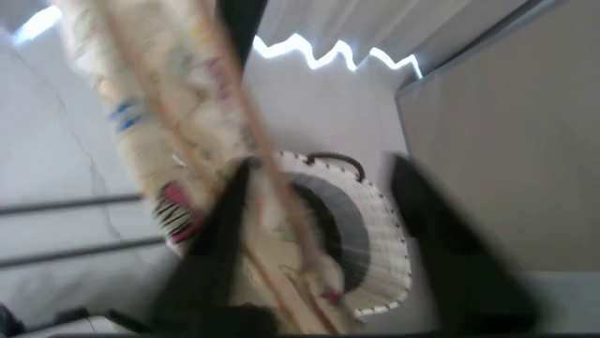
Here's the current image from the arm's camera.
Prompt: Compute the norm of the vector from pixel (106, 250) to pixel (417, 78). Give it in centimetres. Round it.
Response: 144 centimetres

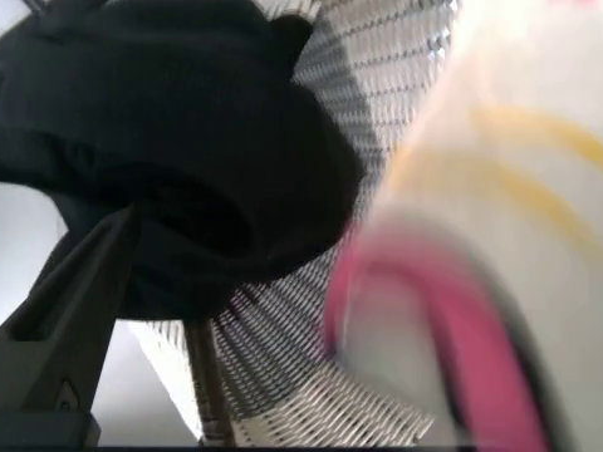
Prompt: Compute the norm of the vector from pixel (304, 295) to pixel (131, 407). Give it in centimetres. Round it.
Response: 43 centimetres

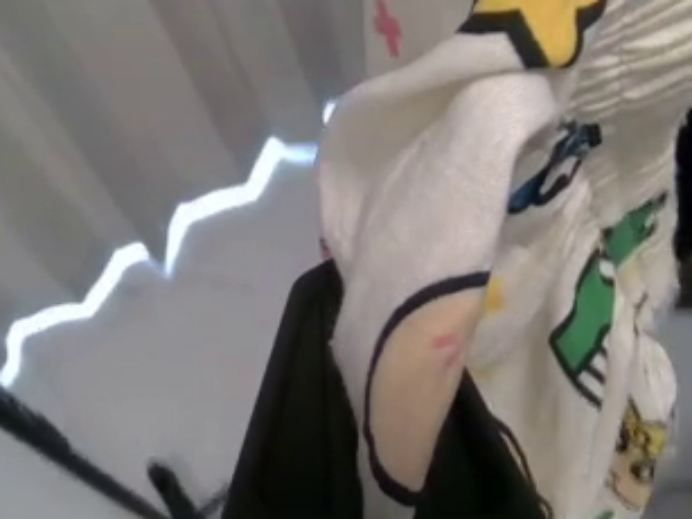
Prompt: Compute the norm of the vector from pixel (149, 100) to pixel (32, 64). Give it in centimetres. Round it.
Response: 24 centimetres

